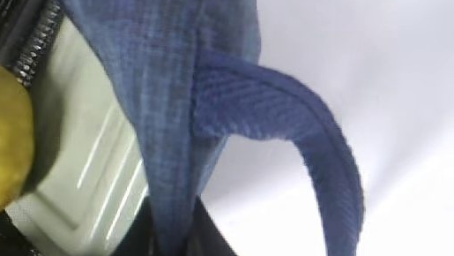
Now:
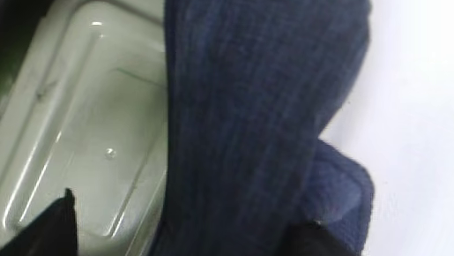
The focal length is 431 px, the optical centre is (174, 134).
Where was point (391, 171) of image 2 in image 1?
out of view
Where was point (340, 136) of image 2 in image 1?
out of view
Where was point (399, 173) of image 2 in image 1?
out of view
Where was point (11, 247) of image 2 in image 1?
on the gripper
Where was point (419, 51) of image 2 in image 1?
out of view
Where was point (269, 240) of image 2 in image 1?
on the gripper
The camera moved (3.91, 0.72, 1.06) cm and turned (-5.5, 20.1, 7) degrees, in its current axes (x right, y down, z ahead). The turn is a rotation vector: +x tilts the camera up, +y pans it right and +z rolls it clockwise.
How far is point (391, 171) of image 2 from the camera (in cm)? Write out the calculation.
In image 1: out of view, so can't triangulate
Depth ≈ 27.2 cm
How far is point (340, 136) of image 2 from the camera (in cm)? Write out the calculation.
In image 1: out of view, so can't triangulate
Depth ≈ 27.1 cm
